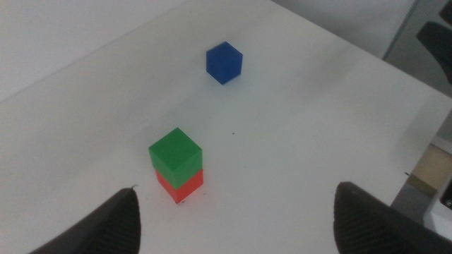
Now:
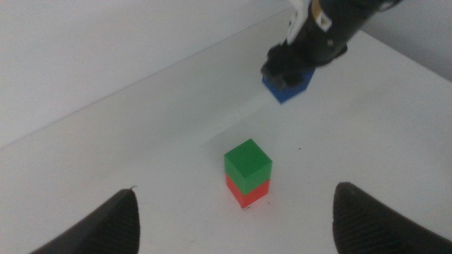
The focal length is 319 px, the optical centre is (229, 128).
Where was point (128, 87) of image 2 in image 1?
[36, 83]
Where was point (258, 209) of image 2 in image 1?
[193, 202]
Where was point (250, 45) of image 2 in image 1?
[173, 30]
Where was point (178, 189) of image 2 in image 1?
[102, 192]
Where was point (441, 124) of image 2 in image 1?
[364, 96]
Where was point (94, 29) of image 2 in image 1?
out of view
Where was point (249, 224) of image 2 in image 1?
[185, 219]
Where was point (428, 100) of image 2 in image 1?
[351, 74]
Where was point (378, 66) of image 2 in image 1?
[303, 44]
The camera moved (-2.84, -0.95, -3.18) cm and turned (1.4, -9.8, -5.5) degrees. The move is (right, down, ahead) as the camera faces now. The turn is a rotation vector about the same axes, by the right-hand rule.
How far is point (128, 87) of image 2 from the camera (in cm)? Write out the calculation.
Match in image 1: (36, 83)
Lens distortion: small
Corrected for the turn = (36, 83) rotated by (-1.4, 9.8, 5.5) degrees = (109, 80)
Parallax in x = 109 - 128 = -19 px
Pixels from centre = 109 - 229 = -120 px
Depth = (focal length × move right - pixels from centre × move ahead) / parallax = (319 × (-2.84) - (-120) × (-3.18)) / (-19) = (-905.96 - 381.6) / (-19) = -1287.56 / (-19) = 67.8 cm
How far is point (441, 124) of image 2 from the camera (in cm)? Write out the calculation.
Match in image 1: (364, 96)
Lens distortion: small
Corrected for the turn = (364, 96) rotated by (-1.4, 9.8, 5.5) degrees = (436, 118)
Parallax in y = 118 - 124 = -6 px, too small to triangulate
Estimated depth ≈ 58.2 cm
